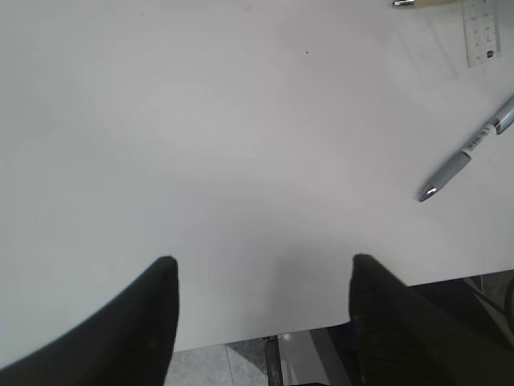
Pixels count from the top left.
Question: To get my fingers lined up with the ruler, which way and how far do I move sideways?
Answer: right 196 mm

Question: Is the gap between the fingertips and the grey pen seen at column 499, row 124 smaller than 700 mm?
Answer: yes

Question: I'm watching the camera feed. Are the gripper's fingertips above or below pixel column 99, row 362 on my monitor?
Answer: above

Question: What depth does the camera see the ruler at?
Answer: 348 mm

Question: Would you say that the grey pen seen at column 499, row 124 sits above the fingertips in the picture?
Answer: yes

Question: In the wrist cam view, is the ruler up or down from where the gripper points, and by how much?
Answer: up 79 mm

